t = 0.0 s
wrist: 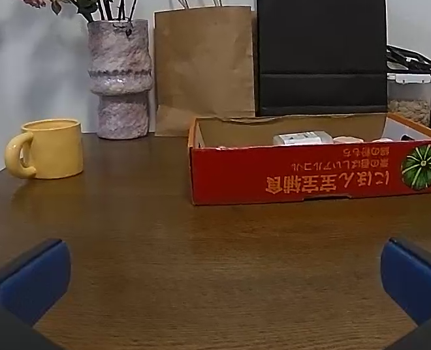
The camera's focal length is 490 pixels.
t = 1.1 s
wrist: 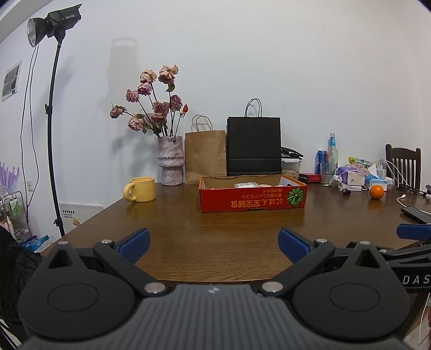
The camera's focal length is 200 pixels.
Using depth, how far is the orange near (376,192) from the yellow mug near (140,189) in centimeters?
88 cm.

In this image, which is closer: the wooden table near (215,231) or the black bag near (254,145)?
The wooden table.

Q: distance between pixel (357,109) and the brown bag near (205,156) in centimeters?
98 cm.

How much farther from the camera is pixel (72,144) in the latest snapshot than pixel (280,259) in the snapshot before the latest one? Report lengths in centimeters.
62 cm.

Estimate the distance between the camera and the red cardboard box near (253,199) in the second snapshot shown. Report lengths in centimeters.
56 cm.

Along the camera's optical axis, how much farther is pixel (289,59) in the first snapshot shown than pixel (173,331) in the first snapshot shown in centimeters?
57 cm.

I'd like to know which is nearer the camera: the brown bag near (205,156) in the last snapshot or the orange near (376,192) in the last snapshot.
The orange.

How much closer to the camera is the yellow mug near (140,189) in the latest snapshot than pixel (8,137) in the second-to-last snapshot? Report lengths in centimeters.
42 cm.

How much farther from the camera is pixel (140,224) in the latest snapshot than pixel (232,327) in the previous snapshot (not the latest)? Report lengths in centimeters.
15 cm.

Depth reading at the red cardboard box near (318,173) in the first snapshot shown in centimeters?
56 cm.

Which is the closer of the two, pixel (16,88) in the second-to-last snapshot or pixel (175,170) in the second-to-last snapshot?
Pixel (175,170) in the second-to-last snapshot.

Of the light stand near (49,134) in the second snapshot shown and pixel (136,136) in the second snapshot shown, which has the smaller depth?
The light stand near (49,134) in the second snapshot shown.

